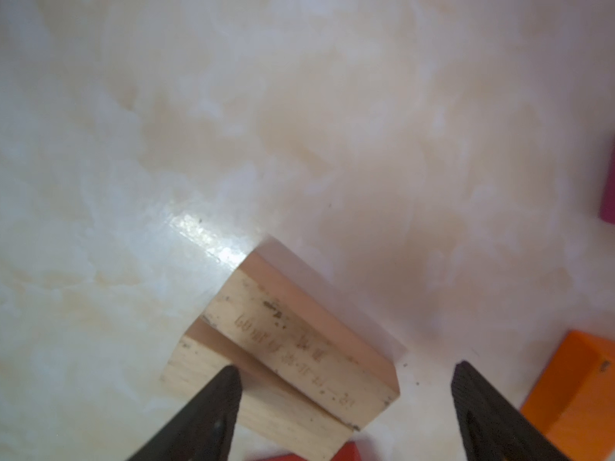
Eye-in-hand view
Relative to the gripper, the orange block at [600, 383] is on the right.
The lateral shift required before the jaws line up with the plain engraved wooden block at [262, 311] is 28 mm left.
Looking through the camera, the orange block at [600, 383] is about 93 mm away.
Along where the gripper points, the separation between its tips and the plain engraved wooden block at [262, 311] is 5 mm.
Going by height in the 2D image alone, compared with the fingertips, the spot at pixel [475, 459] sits lower.
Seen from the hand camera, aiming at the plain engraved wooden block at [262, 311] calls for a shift up.
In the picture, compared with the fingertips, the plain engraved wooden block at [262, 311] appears higher.
